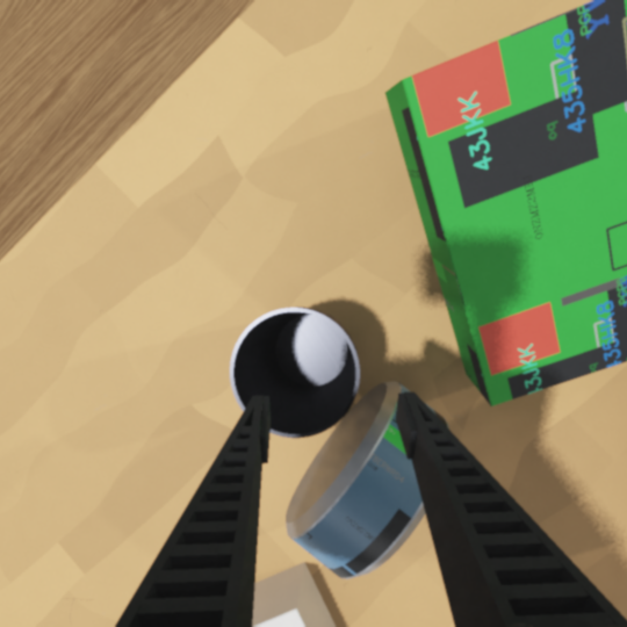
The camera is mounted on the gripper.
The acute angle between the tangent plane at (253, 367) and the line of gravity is 2°.
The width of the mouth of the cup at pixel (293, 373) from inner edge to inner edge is 1.9 in.
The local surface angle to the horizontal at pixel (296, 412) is 88°.
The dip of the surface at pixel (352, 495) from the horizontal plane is 3°.
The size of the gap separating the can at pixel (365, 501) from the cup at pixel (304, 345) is 0.5 in.
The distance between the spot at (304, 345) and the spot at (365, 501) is 3.9 in.
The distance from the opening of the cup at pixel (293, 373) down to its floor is 3.0 in.
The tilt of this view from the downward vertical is 5°.
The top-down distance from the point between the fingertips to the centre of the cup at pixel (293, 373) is 0.7 in.
